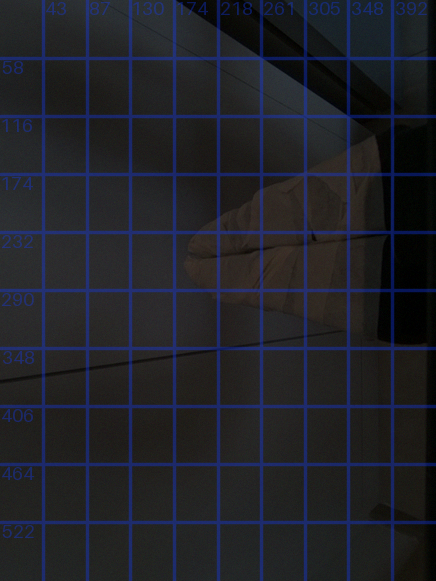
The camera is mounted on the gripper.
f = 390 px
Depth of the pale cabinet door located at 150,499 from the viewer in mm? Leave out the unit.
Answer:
500
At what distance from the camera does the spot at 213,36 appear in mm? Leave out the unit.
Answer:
632
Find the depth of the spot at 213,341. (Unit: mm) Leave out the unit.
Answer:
599
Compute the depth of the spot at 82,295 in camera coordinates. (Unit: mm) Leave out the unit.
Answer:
454
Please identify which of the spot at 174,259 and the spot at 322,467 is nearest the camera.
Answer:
spot at 174,259
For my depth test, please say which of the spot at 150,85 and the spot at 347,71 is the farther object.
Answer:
spot at 347,71
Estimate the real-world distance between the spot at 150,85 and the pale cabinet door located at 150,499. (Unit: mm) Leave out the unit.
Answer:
547
